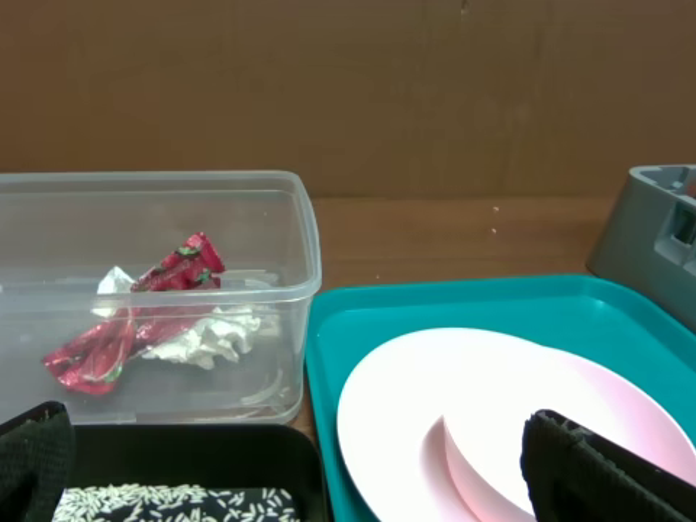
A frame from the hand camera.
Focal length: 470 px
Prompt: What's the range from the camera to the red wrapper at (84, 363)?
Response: 26.9 cm

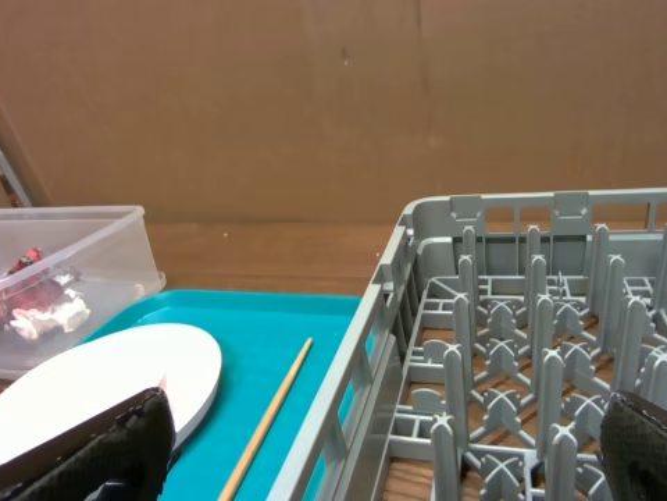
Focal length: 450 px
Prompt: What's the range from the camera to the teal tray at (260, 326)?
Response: 45.1 cm

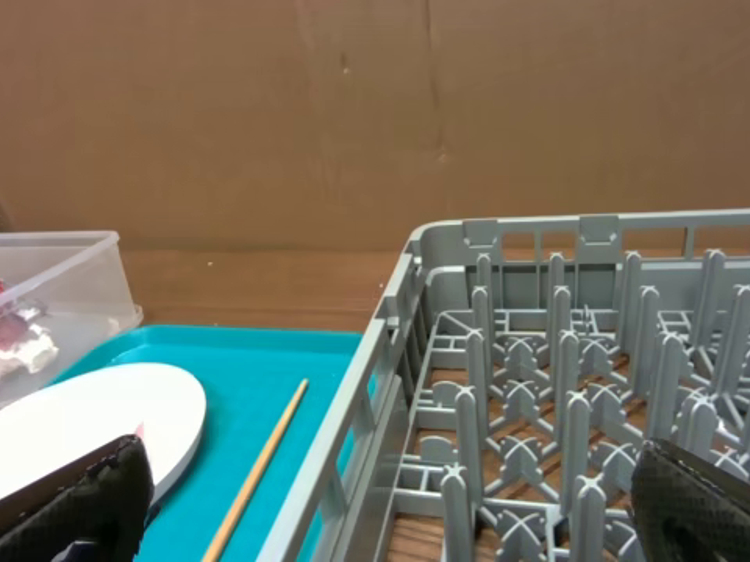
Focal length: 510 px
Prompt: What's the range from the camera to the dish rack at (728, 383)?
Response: 32.4 cm

